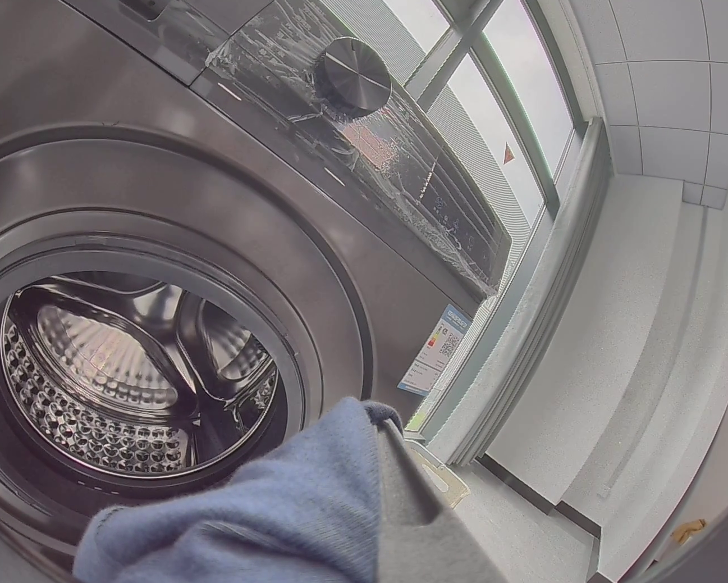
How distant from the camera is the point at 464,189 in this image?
11.21 inches

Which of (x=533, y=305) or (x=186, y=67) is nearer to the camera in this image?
(x=186, y=67)

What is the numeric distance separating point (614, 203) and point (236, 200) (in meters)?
2.870

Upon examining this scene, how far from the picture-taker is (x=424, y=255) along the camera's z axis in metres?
0.275

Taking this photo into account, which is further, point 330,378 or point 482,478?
point 482,478

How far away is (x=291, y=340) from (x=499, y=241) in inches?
10.90

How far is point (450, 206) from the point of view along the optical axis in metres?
0.274

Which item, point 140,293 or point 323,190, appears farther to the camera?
point 140,293

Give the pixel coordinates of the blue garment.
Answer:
(265,526)

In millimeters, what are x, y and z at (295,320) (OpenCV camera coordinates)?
(-56, 25, 238)

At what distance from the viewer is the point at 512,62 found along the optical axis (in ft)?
3.869

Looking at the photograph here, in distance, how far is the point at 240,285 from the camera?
20.2 cm

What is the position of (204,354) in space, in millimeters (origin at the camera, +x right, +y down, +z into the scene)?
(-284, 117, 479)

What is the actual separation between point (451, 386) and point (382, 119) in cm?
200.0

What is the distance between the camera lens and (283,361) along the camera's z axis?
9.46 inches

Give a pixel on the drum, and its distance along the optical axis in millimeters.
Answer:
(117, 382), 394 millimeters

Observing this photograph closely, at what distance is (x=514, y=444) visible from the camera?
74.93 inches

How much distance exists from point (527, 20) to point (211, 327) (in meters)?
2.100

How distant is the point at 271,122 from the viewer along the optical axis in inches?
6.54
